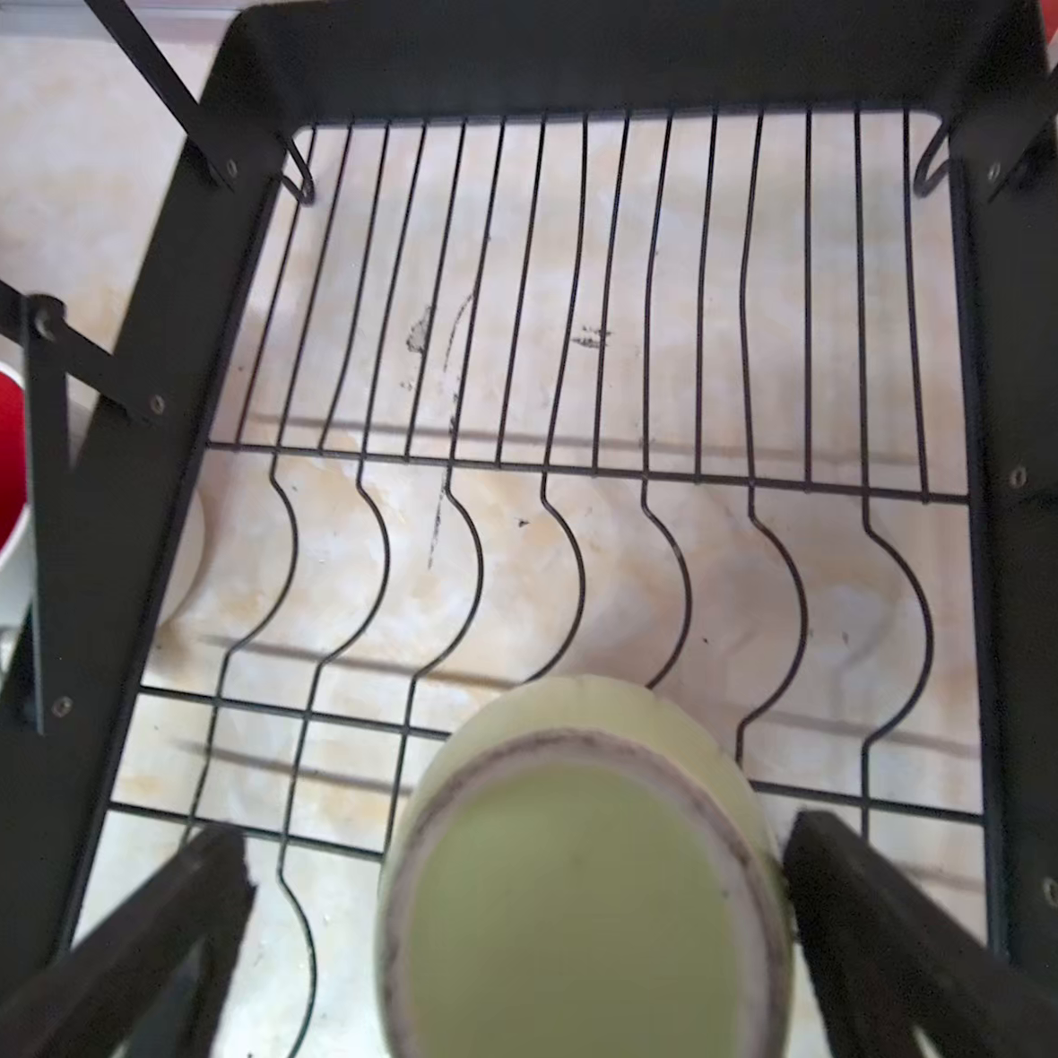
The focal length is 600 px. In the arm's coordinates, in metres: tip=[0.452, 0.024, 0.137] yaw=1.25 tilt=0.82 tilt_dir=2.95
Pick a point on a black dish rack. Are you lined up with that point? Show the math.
Black dish rack: pixel (1032, 558)
Going straight down, the gripper lands at: (561, 816)
Error right in the image ≈ 0.135 m
Error up in the image ≈ 0.067 m
Image right, in the arm's axes = (cos(yaw), sin(yaw)) = (cos(1.25), sin(1.25)) = (0.315, 0.949)
Image up, in the arm's axes = (-sin(yaw), cos(yaw)) = (-0.949, 0.315)
Move = error right * image right + error up * image up = 0.135 * (0.315, 0.949) + 0.067 * (-0.949, 0.315) = (-0.021, 0.149) m
Goal = tip + move = (0.452, 0.024) + (-0.021, 0.149) = (0.431, 0.173) m
Length of the move = sqrt((-0.021)^2 + 0.149^2) = 0.150 m
Lined up (within 0.02 m)? 0.150 >= 0.02, so no
